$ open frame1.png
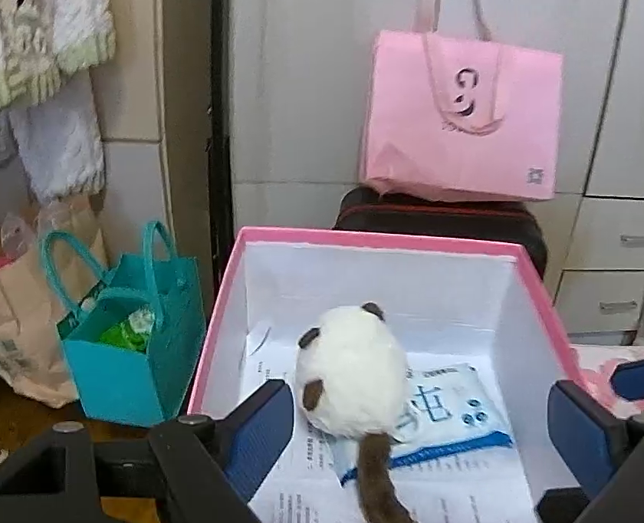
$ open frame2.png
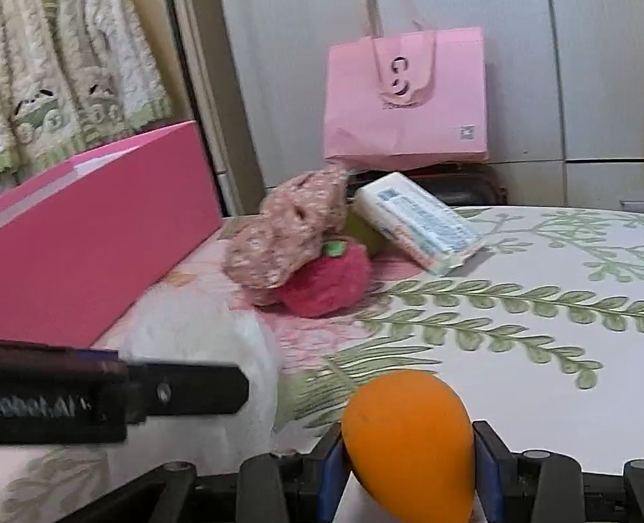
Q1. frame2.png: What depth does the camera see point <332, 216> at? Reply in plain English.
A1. Measured from the camera, point <332, 216> is 27.2 centimeters away.

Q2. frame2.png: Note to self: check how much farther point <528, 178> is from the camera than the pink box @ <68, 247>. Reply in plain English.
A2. How much farther point <528, 178> is than the pink box @ <68, 247> from the camera: 66.9 centimeters.

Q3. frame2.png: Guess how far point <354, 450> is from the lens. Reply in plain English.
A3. Along the camera's viewing axis, point <354, 450> is 12.2 centimeters out.

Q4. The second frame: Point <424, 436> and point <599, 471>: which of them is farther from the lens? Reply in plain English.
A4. Looking at point <424, 436> and point <599, 471>, the one further back is point <599, 471>.

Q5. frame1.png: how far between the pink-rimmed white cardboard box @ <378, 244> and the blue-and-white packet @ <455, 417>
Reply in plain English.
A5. The pink-rimmed white cardboard box @ <378, 244> and the blue-and-white packet @ <455, 417> sit about 13.2 centimeters from each other.

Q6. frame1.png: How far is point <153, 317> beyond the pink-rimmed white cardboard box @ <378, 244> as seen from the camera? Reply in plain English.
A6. Along the optical axis, point <153, 317> lies beyond the pink-rimmed white cardboard box @ <378, 244> by 58.7 centimeters.

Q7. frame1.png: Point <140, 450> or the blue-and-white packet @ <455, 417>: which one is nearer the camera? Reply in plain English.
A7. When point <140, 450> and the blue-and-white packet @ <455, 417> are compared by distance to the camera, the closer is point <140, 450>.

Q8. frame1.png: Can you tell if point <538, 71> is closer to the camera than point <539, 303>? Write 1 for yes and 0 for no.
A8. 0

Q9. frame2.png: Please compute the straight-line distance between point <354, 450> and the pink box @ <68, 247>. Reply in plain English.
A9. A straight line from point <354, 450> to the pink box @ <68, 247> would be 27.5 centimeters long.

